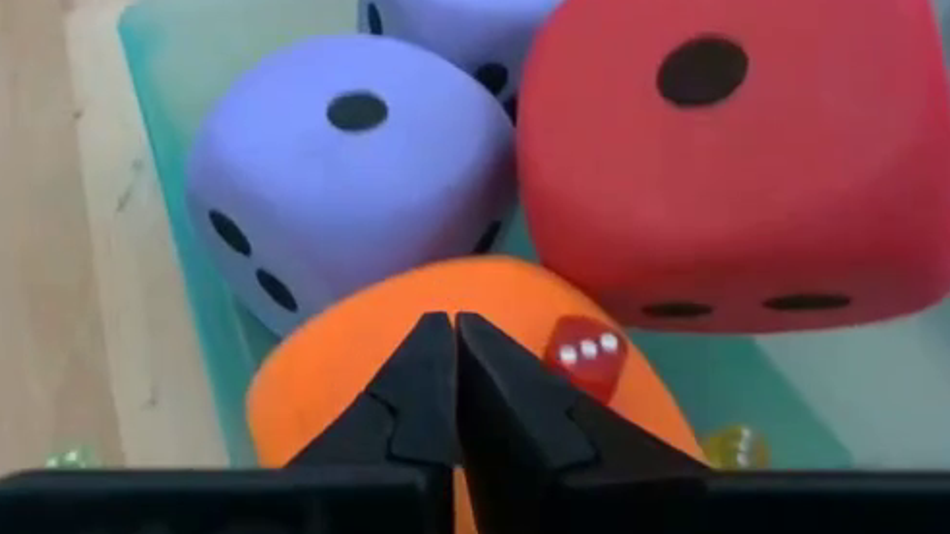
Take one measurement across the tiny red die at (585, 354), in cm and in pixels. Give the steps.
Physical span ≈ 1.4 cm
Opposite edges: (550, 339), (621, 370)
Span in the image = sqrt((621 - 550)^2 + (370 - 339)^2) = 77 px
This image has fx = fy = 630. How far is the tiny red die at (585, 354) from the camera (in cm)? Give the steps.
Depth = focal length * physical span / span in the image = 630 * 1.4 / 77 = 11.5 cm
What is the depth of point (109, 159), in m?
0.28
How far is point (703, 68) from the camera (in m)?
0.13
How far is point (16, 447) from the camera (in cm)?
19.9
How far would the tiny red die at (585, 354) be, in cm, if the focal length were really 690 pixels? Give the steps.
Depth = focal length * physical span / span in the image = 690 * 1.4 / 77 = 12.5 cm
